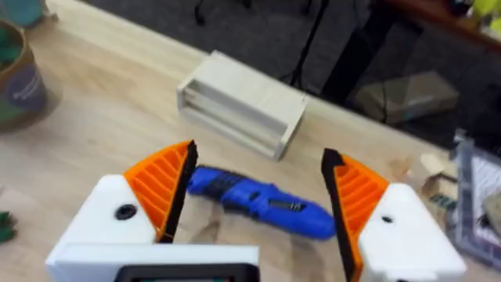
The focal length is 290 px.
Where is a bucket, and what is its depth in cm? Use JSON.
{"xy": [23, 91], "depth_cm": 37.3}
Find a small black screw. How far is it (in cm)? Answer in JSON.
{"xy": [126, 211], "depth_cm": 12.5}
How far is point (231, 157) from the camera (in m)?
0.436
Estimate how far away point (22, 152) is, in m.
0.384
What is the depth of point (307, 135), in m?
0.486
